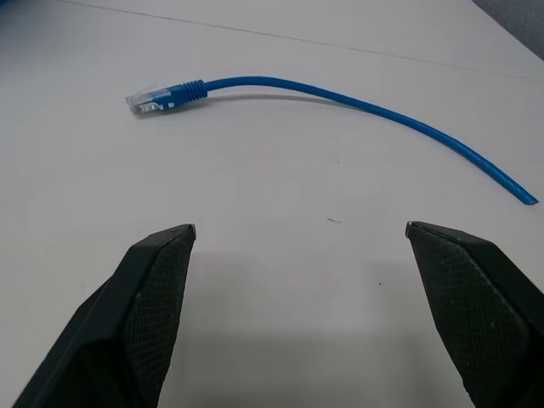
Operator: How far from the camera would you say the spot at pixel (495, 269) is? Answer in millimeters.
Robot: Somewhere near 68 mm.
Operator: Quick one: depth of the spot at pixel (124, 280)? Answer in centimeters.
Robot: Approximately 6.6 cm.
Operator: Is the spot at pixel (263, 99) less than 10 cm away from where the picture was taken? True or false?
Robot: False
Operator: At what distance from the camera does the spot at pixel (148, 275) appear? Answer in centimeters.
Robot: I'd say 6.8 cm.
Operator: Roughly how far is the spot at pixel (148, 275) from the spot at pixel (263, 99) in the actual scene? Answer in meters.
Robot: Close to 0.160 m.
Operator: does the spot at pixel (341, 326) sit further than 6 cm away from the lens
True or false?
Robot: True
